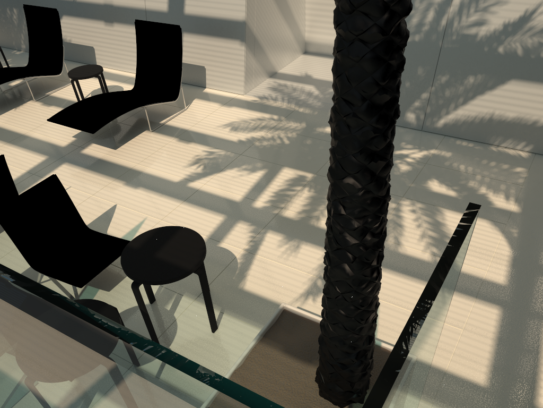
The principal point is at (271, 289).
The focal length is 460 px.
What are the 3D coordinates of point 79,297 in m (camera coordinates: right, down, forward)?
(-1.87, 0.07, 4.50)

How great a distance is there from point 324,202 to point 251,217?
2.87 ft

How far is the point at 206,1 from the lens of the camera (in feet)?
23.6

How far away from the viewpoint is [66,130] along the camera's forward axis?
7.10m

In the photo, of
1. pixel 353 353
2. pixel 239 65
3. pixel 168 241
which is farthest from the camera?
pixel 239 65

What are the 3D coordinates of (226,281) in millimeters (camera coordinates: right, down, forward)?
(-444, -82, 4529)

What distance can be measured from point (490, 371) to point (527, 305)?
862mm

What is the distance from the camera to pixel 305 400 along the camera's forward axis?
287 centimetres

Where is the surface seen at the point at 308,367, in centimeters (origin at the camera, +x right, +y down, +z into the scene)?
(24, 51, 303)

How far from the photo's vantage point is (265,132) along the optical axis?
6.66 meters

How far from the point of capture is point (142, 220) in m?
5.33

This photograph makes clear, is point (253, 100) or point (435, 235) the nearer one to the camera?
point (435, 235)

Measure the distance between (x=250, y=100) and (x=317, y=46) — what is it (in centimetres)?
224

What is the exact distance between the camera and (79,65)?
9.11 m

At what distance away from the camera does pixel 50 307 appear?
707mm

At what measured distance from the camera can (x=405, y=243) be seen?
4.77m

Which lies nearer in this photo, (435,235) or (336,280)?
(336,280)

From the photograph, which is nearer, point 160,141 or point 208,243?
point 208,243

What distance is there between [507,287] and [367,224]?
296 centimetres

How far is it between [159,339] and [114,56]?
22.8 feet

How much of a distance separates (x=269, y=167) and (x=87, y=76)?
11.8 ft

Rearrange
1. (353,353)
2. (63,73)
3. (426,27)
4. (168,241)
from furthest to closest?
(63,73), (426,27), (168,241), (353,353)

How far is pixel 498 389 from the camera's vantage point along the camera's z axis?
3.52 metres
